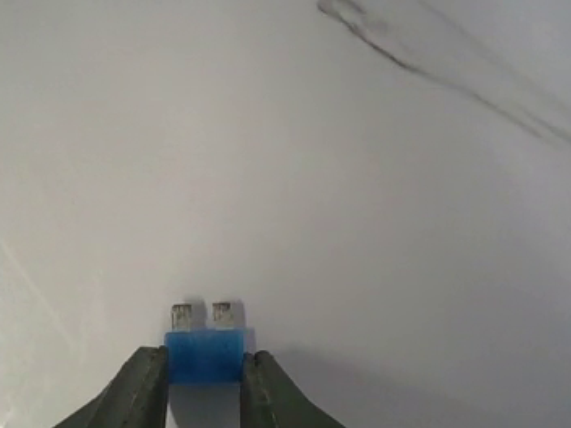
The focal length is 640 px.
From the camera's viewpoint, the closer of the spot at x=122, y=410 and the spot at x=347, y=235 is the spot at x=122, y=410.
Looking through the camera, the spot at x=52, y=23 is about 16.1 cm away.
Straight-line distance, the spot at x=154, y=247 to the spot at x=150, y=227: 0.5 cm.
From the lens, the spot at x=369, y=263 is about 15.5 cm away.
From the viewpoint of this photo, the spot at x=154, y=247 is 15.4 cm away.
